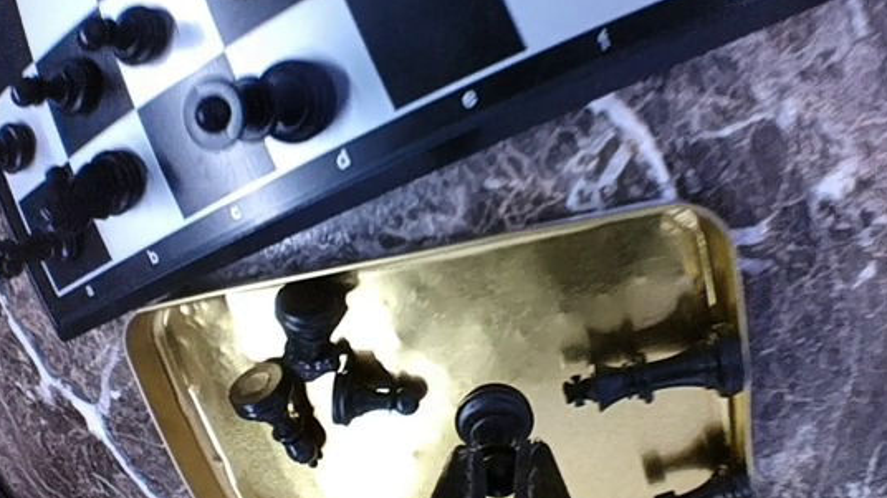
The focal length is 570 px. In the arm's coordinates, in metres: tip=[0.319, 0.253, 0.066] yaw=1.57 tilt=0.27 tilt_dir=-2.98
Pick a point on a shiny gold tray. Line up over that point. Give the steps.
Shiny gold tray: at (546, 295)
Where the gripper would land: (498, 468)
Error right in the image ~ 0.010 m
Error up in the image ~ 0.013 m
Image right, in the arm's axes = (cos(yaw), sin(yaw)) = (cos(1.57), sin(1.57)) = (0.001, 1.000)
Image up, in the arm's axes = (-sin(yaw), cos(yaw)) = (-1.000, 0.001)
Move = error right * image right + error up * image up = 0.010 * (0.001, 1.000) + 0.013 * (-1.000, 0.001) = (-0.013, 0.010) m
Goal = tip + move = (0.319, 0.253) + (-0.013, 0.010) = (0.306, 0.263) m
Distance to move = sqrt((-0.013)**2 + 0.010**2) = 0.016 m
Lined up before the move (within 0.02 m)? 0.016 < 0.02, so yes
